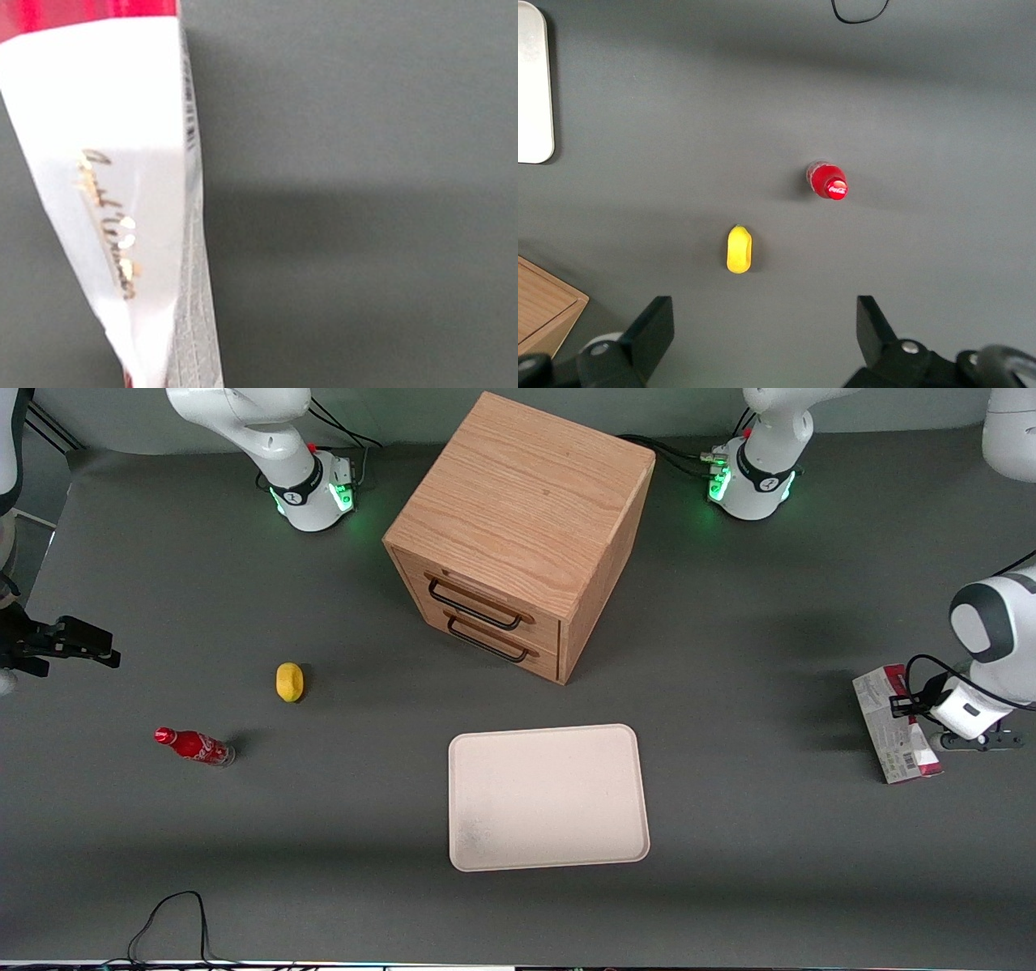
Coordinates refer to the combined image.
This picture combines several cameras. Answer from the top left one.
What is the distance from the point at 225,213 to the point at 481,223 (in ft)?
0.362

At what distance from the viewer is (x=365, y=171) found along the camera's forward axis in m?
0.242

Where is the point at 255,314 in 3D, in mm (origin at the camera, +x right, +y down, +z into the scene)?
(-2, 54, 246)

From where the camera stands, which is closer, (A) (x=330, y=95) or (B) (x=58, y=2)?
(B) (x=58, y=2)

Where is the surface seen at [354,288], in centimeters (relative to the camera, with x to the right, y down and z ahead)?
(4.2, 4.2, 24.9)

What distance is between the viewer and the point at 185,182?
5.05 inches

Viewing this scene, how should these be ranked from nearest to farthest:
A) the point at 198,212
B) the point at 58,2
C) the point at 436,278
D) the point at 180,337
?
the point at 58,2 < the point at 180,337 < the point at 198,212 < the point at 436,278

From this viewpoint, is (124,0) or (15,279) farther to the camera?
(15,279)

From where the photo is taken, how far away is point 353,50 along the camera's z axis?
23.4 cm

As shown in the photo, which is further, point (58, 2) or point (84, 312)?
point (84, 312)

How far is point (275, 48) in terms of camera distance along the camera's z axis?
230 millimetres

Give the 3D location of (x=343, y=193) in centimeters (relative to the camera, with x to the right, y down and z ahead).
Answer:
(3.5, 0.0, 24.2)

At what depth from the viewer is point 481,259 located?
25.4cm

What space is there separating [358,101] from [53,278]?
0.490ft

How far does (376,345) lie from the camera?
0.255 metres

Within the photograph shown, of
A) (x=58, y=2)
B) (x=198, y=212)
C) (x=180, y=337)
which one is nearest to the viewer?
(x=58, y=2)

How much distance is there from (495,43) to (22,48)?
0.630 feet

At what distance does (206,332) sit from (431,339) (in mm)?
112

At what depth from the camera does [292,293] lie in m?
0.247

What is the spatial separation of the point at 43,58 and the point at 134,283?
5.3 centimetres

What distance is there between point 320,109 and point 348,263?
0.221 ft

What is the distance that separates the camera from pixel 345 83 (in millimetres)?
236

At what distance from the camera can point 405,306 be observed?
0.253 meters
